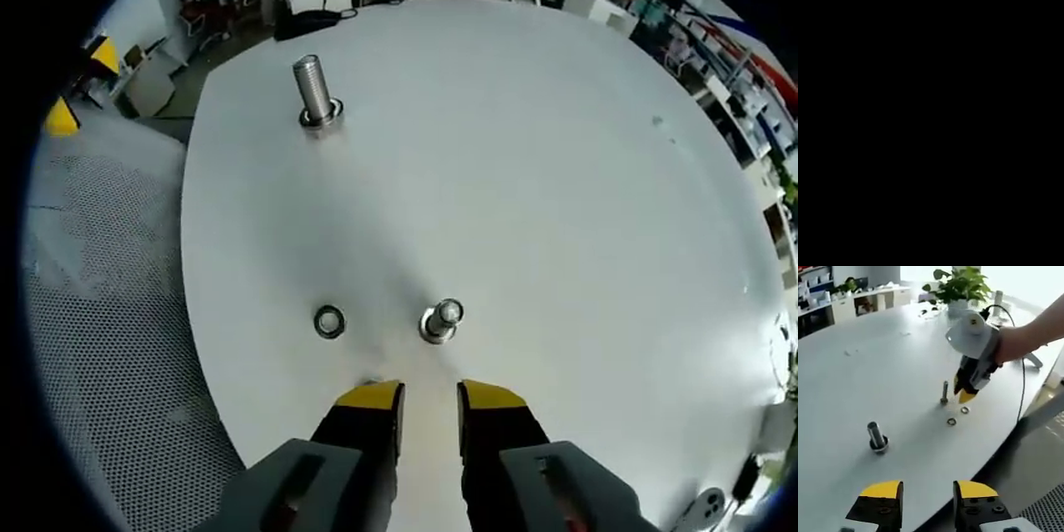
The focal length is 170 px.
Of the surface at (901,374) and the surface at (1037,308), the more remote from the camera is the surface at (1037,308).
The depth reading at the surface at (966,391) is 33.7 centimetres.
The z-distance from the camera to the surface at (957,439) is 31.4 centimetres.
